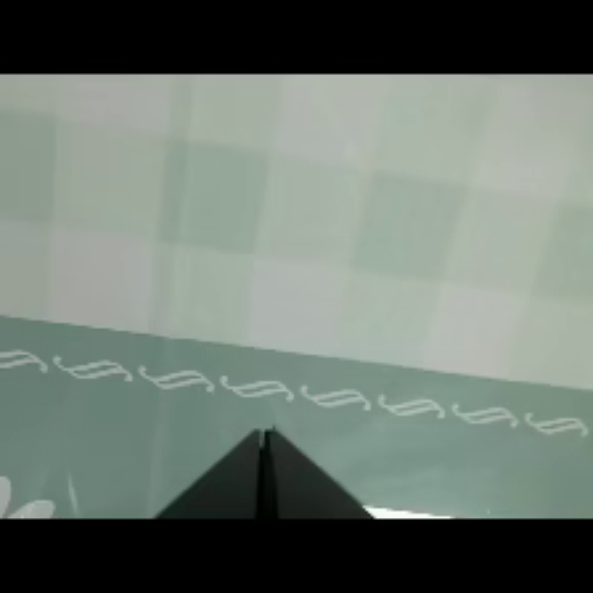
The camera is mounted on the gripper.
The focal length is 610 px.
farther target (the spot at pixel [451, 93], the spot at pixel [483, 358]): The spot at pixel [483, 358]
the spot at pixel [509, 107] z-depth: 24 cm
estimated depth of the spot at pixel [41, 326]: 26 cm
the spot at pixel [422, 459] distance to camera: 30 cm
the spot at pixel [271, 141] distance from viewpoint: 24 cm
the spot at pixel [218, 284] depth value: 26 cm
